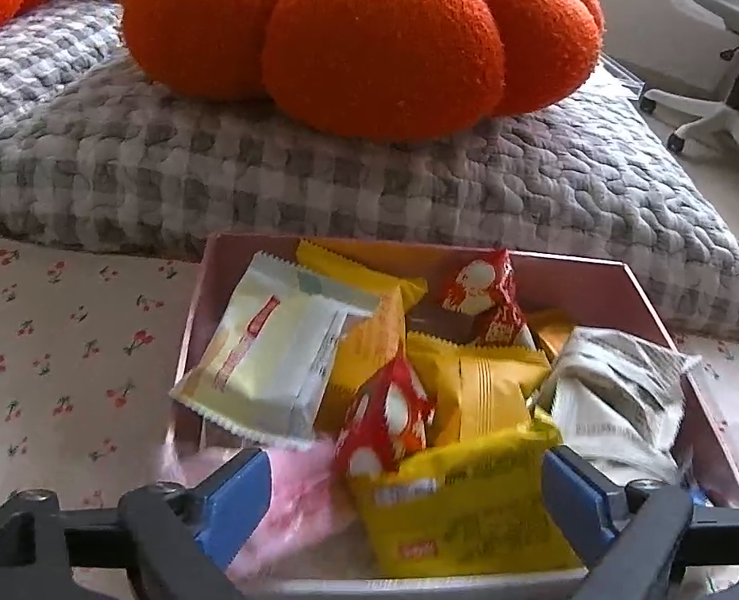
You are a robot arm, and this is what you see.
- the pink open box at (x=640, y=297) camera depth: 327 mm.
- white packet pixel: (x=268, y=352)
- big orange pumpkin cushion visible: Y.
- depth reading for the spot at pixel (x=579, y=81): 362 mm.
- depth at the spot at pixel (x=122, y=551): 87 mm.
